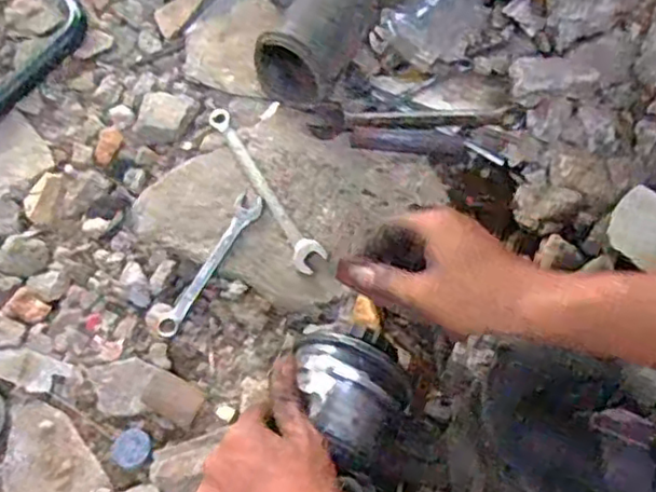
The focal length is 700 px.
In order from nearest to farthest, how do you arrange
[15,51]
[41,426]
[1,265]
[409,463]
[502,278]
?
[502,278] < [409,463] < [41,426] < [1,265] < [15,51]

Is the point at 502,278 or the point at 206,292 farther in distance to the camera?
the point at 206,292

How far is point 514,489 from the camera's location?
48.9 centimetres

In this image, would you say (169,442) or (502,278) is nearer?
(502,278)

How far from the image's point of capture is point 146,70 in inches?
27.75

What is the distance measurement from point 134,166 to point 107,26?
6.81 inches

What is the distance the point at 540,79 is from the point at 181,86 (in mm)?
345

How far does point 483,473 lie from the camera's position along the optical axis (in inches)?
19.63

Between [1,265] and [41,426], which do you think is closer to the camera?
[41,426]

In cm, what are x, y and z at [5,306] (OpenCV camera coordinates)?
(-27.9, 5.3, 61.2)

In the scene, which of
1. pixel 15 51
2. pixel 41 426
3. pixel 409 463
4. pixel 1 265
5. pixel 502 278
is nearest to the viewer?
pixel 502 278

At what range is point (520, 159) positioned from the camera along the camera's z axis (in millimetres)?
638

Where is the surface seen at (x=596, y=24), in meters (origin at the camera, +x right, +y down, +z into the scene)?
(0.253, -0.209, 0.658)

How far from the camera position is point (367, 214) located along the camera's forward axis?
610 mm

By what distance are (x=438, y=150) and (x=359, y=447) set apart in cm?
28.5

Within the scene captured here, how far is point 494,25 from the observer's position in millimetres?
692

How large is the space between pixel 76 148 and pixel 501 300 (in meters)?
0.453

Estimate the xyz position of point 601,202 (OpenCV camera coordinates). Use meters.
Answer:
(0.233, -0.037, 0.595)

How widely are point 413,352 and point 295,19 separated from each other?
0.992ft

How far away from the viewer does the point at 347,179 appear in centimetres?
62.3

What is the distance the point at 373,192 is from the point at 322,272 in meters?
0.087

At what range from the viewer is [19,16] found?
0.738m

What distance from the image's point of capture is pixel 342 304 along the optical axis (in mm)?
589
